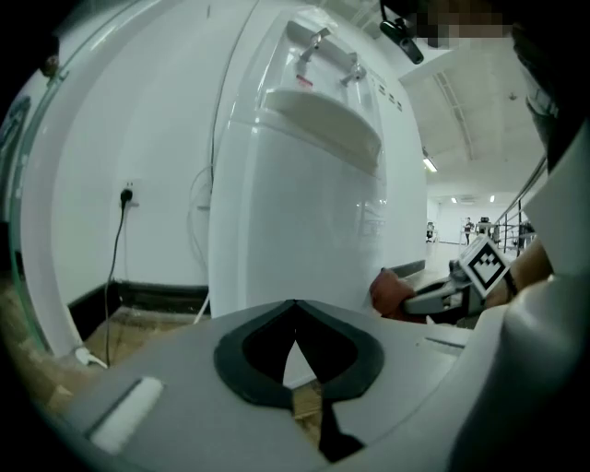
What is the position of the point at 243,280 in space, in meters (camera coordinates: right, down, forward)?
(-0.049, 0.046, 0.127)

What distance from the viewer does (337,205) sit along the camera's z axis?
175 millimetres

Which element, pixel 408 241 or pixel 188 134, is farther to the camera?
pixel 408 241

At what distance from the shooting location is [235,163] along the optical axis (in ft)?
0.385

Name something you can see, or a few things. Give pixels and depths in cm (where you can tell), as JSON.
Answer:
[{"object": "cloth", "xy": [392, 294], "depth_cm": 20.1}, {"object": "black power cable", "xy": [115, 250]}]

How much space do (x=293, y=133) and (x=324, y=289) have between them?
0.195 metres

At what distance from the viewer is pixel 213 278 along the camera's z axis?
0.117 m

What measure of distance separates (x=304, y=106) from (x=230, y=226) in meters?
0.156

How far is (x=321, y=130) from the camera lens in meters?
0.151

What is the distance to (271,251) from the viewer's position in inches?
5.40

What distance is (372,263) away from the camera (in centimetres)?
22.8

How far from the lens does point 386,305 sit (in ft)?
0.668

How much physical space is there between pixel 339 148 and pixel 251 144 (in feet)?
0.397

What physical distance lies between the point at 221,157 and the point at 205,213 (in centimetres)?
31.7

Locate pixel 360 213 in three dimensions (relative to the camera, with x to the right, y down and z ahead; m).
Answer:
(0.102, -0.031, 0.199)

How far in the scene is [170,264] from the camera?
1.086 feet

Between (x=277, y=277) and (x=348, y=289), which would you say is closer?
(x=277, y=277)

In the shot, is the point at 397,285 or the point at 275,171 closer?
the point at 275,171
